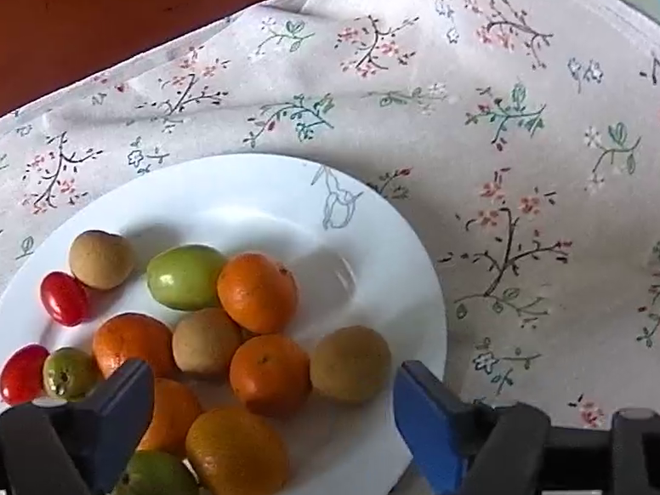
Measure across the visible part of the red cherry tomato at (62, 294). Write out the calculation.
Actual size: about 2.7 cm
Endpoints: (51, 272), (77, 324)
Size in pixels = sqrt((77 - 51)^2 + (324 - 272)^2) = 58 px
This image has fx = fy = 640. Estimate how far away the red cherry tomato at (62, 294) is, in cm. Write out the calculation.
Depth = focal length * actual size / size in pixels = 640 * 2.7 / 58 = 29.8 cm
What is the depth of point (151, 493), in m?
0.187
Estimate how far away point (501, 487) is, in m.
0.069
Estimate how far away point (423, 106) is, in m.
0.315
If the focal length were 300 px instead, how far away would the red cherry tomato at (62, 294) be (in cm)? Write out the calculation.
Depth = focal length * actual size / size in pixels = 300 * 2.7 / 58 = 14.0 cm
